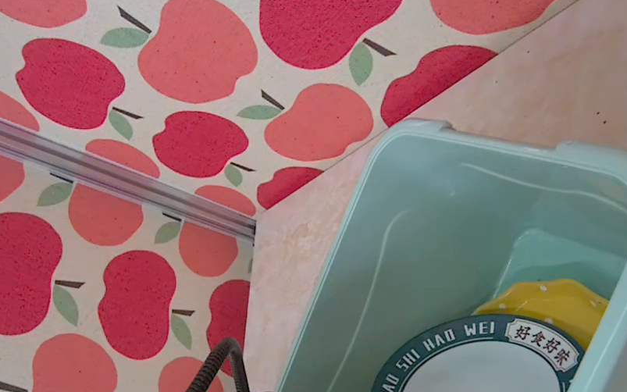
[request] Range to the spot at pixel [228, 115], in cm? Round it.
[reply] 82 centimeters
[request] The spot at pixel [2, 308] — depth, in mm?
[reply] 779 millimeters
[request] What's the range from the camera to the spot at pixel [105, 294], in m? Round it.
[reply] 0.88 meters
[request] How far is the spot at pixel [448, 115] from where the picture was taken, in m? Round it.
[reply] 0.69 meters
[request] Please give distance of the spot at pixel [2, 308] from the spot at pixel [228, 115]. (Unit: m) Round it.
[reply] 0.44 meters
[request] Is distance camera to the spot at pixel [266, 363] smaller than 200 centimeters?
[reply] yes
